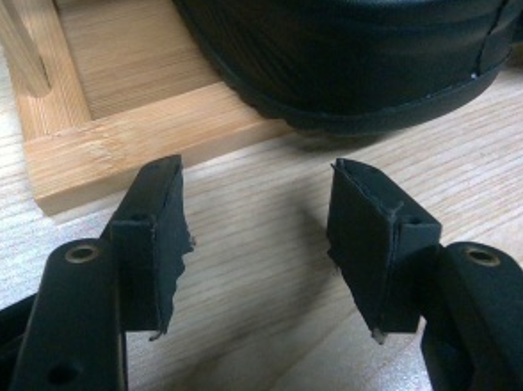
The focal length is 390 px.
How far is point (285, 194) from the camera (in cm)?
11.6
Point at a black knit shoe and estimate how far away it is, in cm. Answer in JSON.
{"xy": [356, 48], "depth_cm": 8.2}
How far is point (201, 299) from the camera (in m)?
0.10
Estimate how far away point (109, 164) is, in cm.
10.9
